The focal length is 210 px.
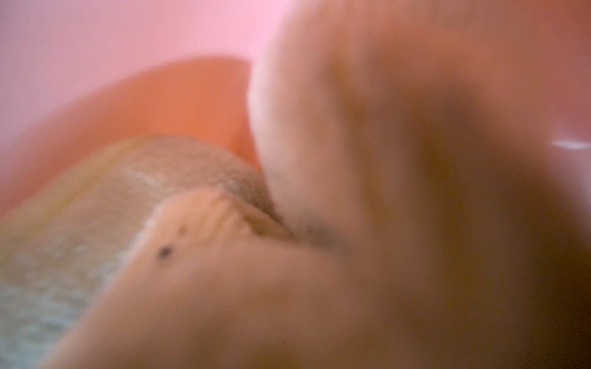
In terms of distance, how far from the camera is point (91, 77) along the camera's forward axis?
6.3 centimetres

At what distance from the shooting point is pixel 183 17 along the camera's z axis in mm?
70

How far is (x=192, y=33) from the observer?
72 millimetres

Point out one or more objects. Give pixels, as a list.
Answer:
- cloth (96, 242)
